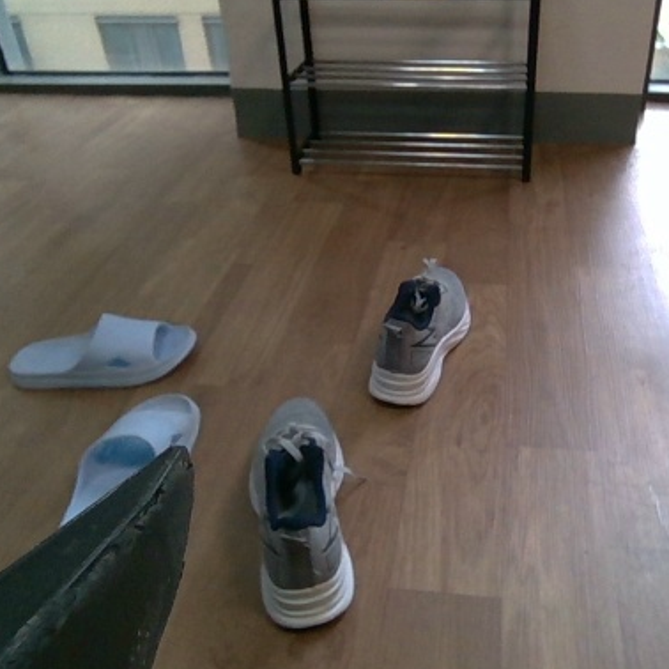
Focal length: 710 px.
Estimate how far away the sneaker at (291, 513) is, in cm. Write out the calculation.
True size ~ 6.9 cm
Edges: (259, 516), (335, 510)
Apparent size = sqrt((335 - 259)**2 + (516 - 510)**2) = 76 px
Depth = focal length * true size / apparent size = 710 * 6.9 / 76 = 64.5 cm
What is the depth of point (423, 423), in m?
0.85
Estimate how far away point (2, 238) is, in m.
1.26
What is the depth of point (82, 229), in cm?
129.7
